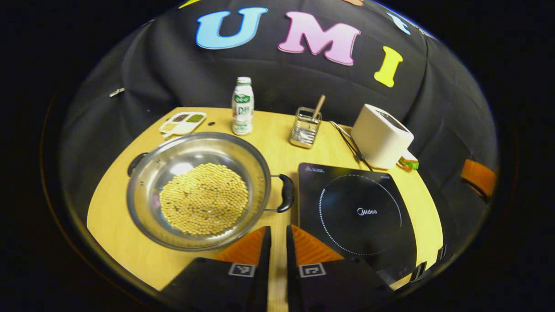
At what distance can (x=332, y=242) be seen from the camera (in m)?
0.170

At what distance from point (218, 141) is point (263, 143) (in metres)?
0.158

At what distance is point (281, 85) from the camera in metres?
0.611

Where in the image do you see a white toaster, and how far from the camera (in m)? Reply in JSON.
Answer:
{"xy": [381, 136], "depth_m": 0.345}

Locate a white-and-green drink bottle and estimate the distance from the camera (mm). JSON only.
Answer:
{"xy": [243, 106], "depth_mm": 381}

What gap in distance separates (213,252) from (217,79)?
720 millimetres

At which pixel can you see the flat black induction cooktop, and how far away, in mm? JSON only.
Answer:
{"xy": [357, 212], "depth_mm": 213}

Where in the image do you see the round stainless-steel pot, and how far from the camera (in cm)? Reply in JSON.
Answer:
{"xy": [197, 189], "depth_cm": 25.7}

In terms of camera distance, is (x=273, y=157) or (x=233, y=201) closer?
(x=233, y=201)

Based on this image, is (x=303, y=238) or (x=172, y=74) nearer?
(x=303, y=238)

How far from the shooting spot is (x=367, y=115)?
1.407 feet

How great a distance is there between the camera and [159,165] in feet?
0.800

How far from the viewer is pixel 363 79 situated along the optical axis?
22.10 inches

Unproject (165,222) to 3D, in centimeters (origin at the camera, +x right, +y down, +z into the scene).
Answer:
(-19.8, 13.2, 17.4)

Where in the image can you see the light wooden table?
[123, 240]

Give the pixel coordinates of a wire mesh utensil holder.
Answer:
(304,127)

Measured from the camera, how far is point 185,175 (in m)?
0.272

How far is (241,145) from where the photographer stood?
0.296 meters

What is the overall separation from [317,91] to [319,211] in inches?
25.02

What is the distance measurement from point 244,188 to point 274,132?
10.89 inches

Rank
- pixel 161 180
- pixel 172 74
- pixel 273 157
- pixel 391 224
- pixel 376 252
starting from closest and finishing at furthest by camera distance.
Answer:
1. pixel 376 252
2. pixel 391 224
3. pixel 161 180
4. pixel 273 157
5. pixel 172 74

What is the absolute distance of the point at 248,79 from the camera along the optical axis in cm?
34.3

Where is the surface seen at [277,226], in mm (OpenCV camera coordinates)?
(0, 144, 237)
